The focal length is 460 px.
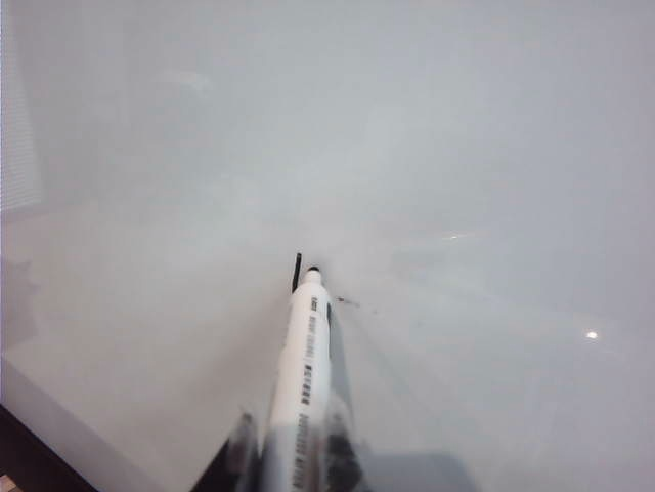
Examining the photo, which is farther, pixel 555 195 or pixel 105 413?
pixel 105 413

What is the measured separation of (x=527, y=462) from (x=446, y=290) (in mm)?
65

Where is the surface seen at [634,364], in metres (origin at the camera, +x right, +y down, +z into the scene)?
(0.085, 0.034, 0.131)

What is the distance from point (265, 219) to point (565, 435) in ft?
0.438

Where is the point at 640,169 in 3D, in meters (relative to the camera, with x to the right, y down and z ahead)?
(0.077, -0.019, 0.118)

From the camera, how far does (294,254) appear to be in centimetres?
19.3

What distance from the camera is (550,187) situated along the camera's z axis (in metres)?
0.130

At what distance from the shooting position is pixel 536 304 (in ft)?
0.466

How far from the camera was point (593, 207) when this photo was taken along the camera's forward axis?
12.6 cm

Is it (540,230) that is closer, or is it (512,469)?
(540,230)

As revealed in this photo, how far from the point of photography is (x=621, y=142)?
11.8cm

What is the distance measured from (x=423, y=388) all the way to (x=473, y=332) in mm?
34

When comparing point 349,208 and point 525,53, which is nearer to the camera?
point 525,53

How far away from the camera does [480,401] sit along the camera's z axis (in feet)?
0.535

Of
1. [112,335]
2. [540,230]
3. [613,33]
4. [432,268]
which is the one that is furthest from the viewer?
[112,335]

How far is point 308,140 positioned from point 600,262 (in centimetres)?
10.3

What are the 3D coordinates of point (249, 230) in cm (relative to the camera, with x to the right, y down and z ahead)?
(-3.7, -0.6, 20.3)

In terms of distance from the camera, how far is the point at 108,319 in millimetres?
296

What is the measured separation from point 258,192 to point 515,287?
0.350 feet

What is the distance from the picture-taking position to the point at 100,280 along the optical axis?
0.941ft

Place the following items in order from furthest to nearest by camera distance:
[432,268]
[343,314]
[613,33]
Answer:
1. [343,314]
2. [432,268]
3. [613,33]

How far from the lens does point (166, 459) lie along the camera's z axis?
1.024 feet

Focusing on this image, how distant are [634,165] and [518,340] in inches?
2.42
